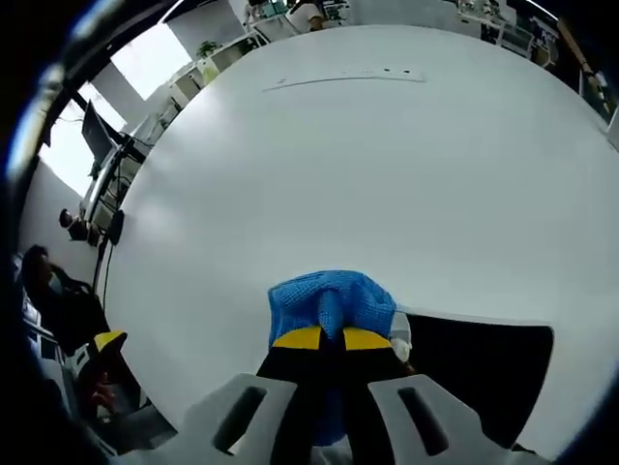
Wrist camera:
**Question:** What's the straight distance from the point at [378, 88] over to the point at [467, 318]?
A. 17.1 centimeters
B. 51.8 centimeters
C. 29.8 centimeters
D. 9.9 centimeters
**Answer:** C.

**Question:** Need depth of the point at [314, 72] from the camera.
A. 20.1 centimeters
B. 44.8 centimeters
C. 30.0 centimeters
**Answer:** C.

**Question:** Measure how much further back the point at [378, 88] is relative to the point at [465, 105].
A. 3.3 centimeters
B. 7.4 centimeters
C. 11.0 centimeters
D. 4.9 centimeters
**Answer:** D.

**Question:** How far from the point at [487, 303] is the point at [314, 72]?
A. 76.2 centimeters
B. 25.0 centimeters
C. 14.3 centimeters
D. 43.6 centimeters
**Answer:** D.

